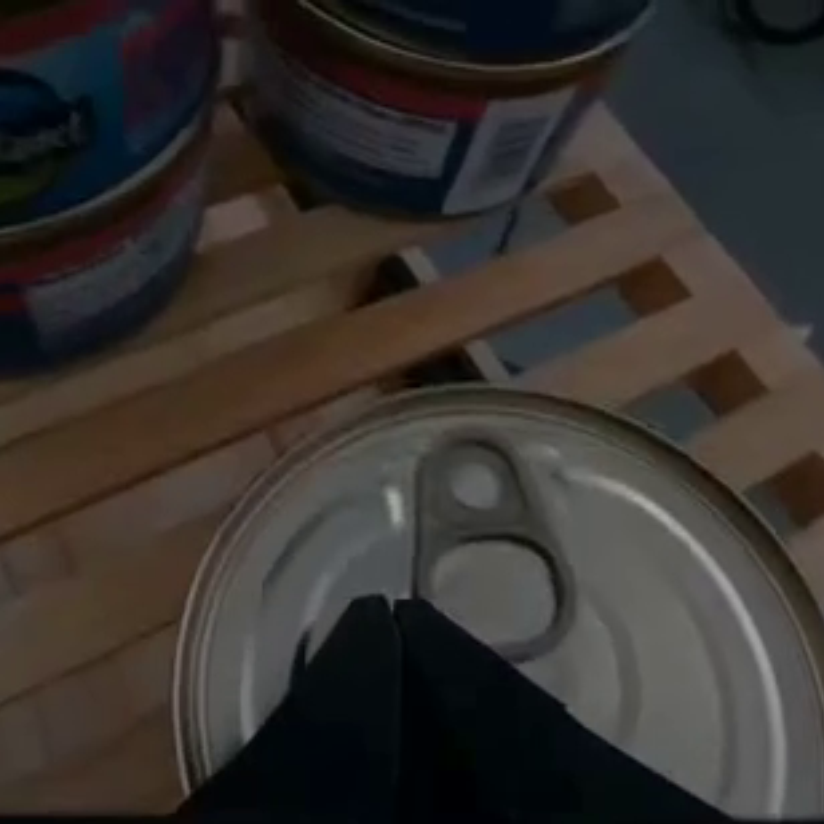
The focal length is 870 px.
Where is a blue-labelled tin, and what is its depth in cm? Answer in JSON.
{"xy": [421, 135], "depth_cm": 16.2}
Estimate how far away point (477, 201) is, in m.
0.182
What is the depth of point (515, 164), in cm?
17.5
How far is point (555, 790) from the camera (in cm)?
6.1
